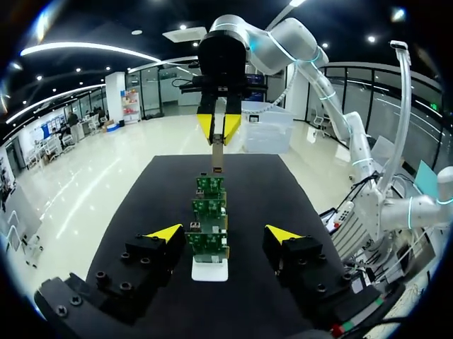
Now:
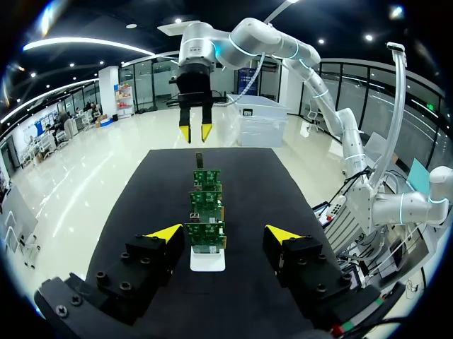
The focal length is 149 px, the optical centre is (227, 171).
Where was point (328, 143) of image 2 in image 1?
[334, 148]
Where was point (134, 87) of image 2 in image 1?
[141, 93]
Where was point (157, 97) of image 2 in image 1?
[164, 103]
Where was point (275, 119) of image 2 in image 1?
[282, 124]
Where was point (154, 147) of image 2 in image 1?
[159, 153]
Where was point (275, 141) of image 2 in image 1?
[282, 147]
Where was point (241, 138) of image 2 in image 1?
[247, 144]
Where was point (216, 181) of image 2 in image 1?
[220, 188]
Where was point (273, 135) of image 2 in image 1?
[280, 141]
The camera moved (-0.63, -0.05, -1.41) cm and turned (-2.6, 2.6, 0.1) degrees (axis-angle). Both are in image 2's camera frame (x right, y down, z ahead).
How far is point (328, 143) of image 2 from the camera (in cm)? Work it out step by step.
In image 1: (334, 148)
Lens distortion: too large to triangulate
Estimated depth ≈ 331.4 cm
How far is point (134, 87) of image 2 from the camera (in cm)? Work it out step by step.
In image 1: (141, 93)
Lens distortion: too large to triangulate
Estimated depth ≈ 431.6 cm
